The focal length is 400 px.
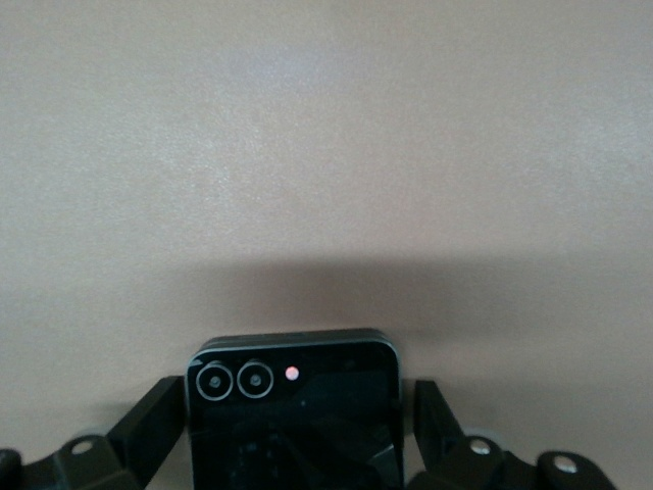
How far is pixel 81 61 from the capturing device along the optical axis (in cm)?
14.0

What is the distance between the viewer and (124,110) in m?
0.141

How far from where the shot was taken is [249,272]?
0.145m

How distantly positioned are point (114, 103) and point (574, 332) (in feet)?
0.629

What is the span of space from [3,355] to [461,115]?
19.0 cm

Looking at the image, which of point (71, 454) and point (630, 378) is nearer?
point (71, 454)

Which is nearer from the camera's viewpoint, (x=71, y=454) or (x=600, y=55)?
(x=71, y=454)

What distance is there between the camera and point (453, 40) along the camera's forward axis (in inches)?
5.69

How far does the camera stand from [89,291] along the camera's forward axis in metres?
0.143

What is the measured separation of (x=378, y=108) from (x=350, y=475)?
0.423ft

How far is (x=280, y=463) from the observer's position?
0.431 ft

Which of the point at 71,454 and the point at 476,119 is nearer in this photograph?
the point at 71,454

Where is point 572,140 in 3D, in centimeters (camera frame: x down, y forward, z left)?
(-4.0, 14.8, -9.2)

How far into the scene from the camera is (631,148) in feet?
0.488

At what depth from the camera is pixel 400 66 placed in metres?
0.144

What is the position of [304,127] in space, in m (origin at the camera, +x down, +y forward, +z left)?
(-0.044, 0.144, 0.009)

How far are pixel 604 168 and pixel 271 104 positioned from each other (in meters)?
0.127

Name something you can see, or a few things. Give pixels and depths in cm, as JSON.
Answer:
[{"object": "small squarish black phone", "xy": [297, 430], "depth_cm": 13.1}]
